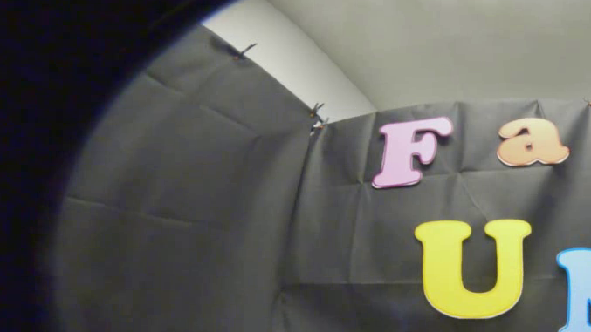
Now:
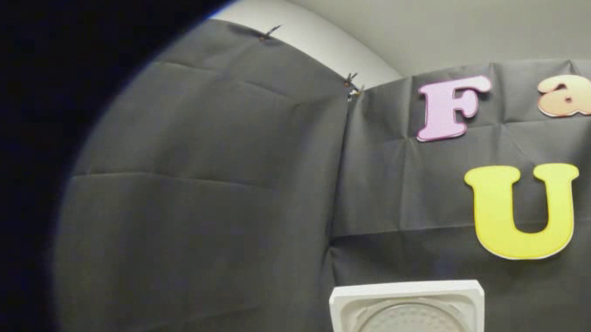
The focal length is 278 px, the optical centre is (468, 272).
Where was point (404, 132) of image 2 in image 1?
[360, 176]
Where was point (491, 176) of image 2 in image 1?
[441, 232]
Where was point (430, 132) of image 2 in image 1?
[385, 178]
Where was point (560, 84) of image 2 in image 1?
[523, 129]
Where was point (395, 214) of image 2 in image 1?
[344, 266]
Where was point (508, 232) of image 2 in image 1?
[456, 291]
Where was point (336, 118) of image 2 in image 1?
[296, 154]
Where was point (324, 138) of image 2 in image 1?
[282, 176]
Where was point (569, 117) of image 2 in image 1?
[528, 166]
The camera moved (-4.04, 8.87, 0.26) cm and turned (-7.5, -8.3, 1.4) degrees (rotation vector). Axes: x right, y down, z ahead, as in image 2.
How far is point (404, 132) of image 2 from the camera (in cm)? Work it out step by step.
Match in image 1: (360, 176)
Lens distortion: too large to triangulate
Depth ≈ 95.2 cm
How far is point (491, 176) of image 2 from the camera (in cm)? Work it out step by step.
Match in image 1: (441, 232)
Lens distortion: too large to triangulate
Depth ≈ 85.9 cm
